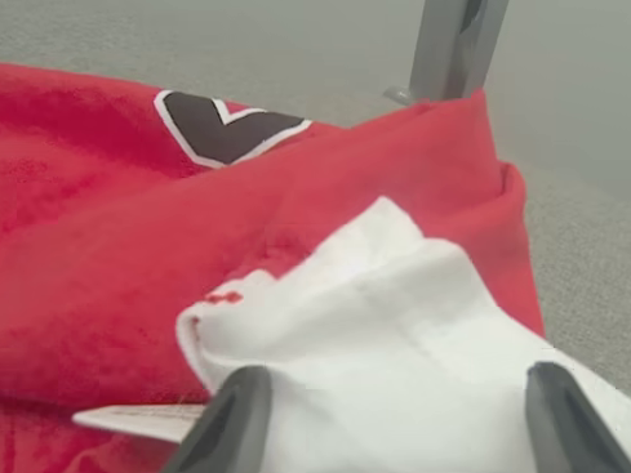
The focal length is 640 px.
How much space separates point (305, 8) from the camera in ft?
2.238

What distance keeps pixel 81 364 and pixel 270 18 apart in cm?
62.8

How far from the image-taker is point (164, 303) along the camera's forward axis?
0.453ft

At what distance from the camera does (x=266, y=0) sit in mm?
703

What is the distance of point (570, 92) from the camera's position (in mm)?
576

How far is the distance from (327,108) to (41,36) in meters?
0.142

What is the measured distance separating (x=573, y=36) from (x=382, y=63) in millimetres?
188

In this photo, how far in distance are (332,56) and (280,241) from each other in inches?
22.68

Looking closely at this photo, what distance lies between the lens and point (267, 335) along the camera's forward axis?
4.44 inches

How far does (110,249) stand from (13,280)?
3.2 centimetres

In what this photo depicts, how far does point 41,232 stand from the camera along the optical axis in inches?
7.03

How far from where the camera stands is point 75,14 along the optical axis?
14.87 inches

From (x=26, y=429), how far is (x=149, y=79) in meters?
0.208

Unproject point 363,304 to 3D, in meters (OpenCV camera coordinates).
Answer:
(0.008, 0.012, 0.112)

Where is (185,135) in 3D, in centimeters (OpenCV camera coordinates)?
(-3.9, -2.9, 20.3)

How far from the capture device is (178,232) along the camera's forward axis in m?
0.149

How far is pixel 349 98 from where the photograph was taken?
1.160ft

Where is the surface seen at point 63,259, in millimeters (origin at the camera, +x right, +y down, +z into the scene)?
(-59, 6, 158)
